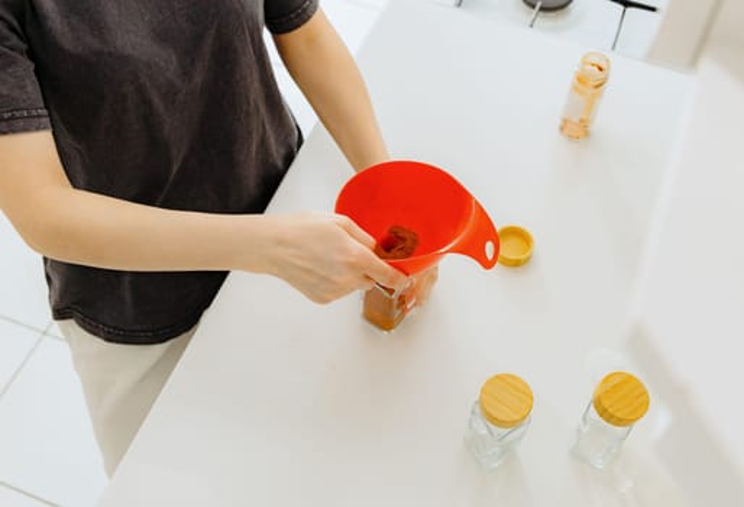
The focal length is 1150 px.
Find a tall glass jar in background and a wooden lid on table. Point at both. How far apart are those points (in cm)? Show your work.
Tall glass jar in background: pixel (610, 417), depth ≈ 95.4 cm
Wooden lid on table: pixel (505, 400), depth ≈ 96.7 cm
Difference across the image ≈ 8.6 cm
Depth difference = 96.7 - 95.4 = 1.3 cm
Total distance = sqrt(difference across the image^2 + depth difference^2) = sqrt(8.6^2 + 1.3^2) = 8.7 cm
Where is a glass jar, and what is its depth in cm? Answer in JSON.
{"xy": [498, 419], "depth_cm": 95.6}
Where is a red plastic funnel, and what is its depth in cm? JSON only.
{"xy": [420, 213], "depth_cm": 109.4}
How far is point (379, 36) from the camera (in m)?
1.389
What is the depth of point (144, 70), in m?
1.011
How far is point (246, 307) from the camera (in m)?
1.117
